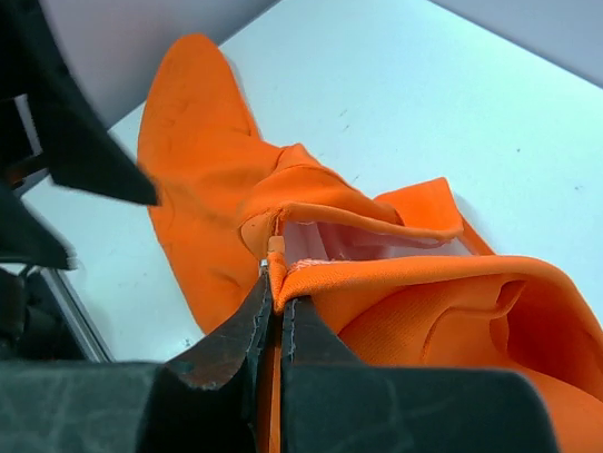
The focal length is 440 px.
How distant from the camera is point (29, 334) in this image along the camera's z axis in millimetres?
499

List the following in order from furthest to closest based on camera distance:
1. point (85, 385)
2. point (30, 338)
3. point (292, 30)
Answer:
1. point (292, 30)
2. point (30, 338)
3. point (85, 385)

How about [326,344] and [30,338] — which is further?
[30,338]

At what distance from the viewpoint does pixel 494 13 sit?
620 millimetres

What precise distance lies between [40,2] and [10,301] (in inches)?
14.19

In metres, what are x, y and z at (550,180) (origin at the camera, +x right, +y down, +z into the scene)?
(0.296, -0.054, 0.520)

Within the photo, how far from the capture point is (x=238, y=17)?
785 millimetres

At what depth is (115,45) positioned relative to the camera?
0.676 meters

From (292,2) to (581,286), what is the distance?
2.050 feet

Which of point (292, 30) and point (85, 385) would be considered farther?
point (292, 30)

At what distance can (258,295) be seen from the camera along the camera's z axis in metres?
0.122

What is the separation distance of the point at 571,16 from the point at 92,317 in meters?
0.706

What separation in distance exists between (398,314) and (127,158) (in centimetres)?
15.3

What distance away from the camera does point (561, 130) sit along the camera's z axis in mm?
547

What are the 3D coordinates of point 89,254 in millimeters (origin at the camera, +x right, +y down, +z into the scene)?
(-296, 39, 604)

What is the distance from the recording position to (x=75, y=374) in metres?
0.033

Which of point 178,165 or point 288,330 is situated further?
point 178,165

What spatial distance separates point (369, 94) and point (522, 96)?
20.2 centimetres

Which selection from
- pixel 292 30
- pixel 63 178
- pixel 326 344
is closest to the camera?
pixel 326 344

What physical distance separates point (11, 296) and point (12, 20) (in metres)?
0.354

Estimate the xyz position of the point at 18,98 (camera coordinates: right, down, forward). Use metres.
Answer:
(-0.147, -0.067, 0.225)

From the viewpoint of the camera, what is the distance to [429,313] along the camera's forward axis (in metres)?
0.167

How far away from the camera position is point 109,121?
29.57 inches
